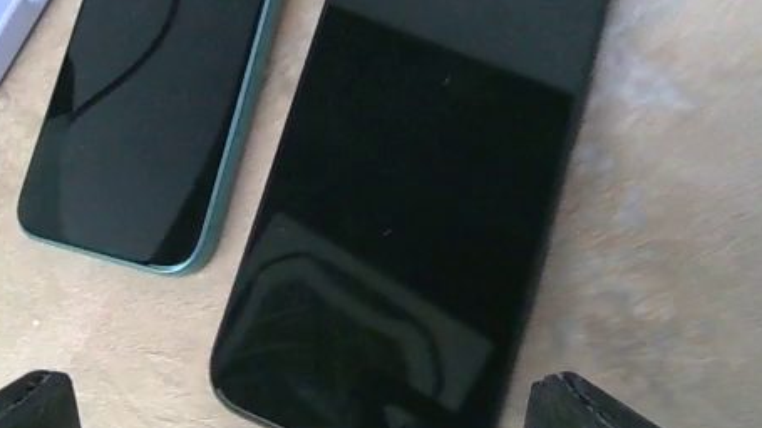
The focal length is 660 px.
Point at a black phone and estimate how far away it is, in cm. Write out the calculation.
Position in the image: (432, 186)
Edges: (284, 129), (556, 207)
Apparent span = sqrt((556 - 284)^2 + (207 - 129)^2) = 283 px
Actual span ≈ 7.0 cm
Distance = focal length * actual span / apparent span = 660 * 7.0 / 283 = 16.3 cm
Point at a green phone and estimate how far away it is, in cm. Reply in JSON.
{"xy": [173, 37], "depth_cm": 19.6}
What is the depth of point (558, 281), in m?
0.147
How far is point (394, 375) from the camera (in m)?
0.148
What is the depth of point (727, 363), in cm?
13.1
